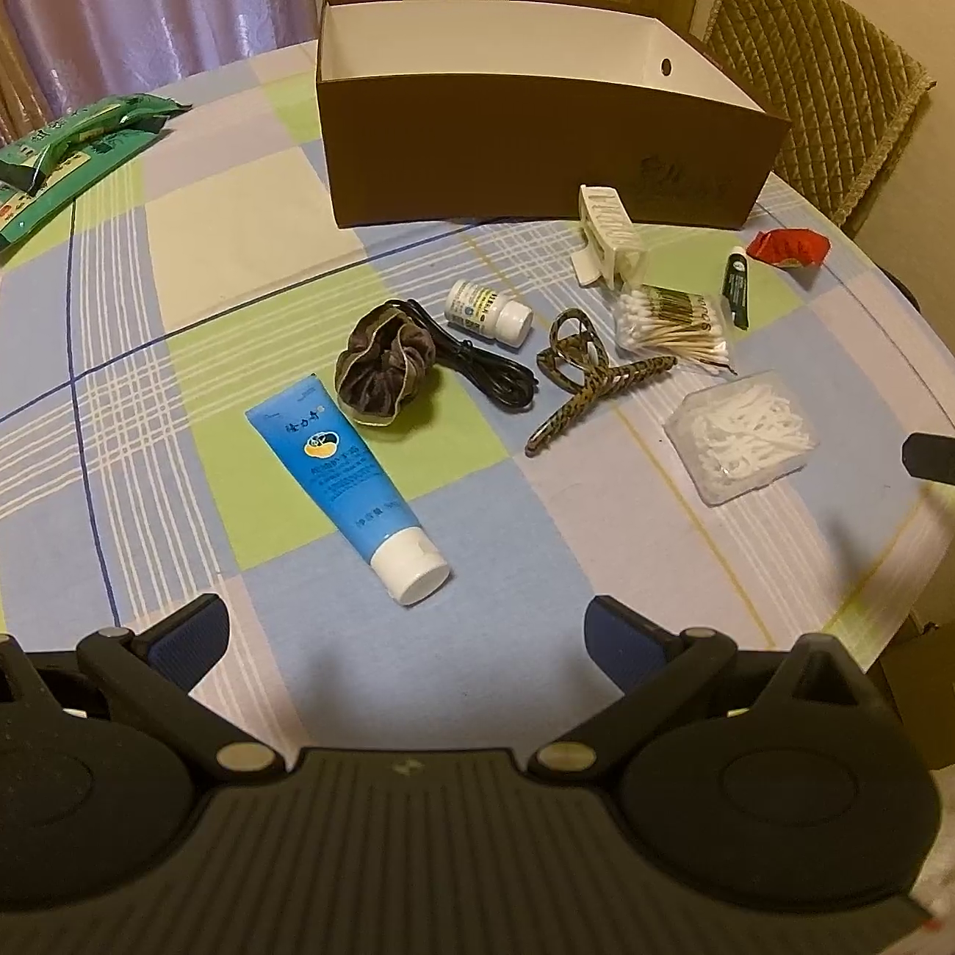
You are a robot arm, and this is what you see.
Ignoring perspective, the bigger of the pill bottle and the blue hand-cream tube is the blue hand-cream tube.
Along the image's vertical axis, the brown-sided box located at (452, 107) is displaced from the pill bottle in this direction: up.
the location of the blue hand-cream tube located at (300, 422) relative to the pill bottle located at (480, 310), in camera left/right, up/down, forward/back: 9.6cm left, 6.4cm down and 1.4cm back
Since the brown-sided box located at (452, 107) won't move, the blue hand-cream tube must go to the right in the image to meet it.
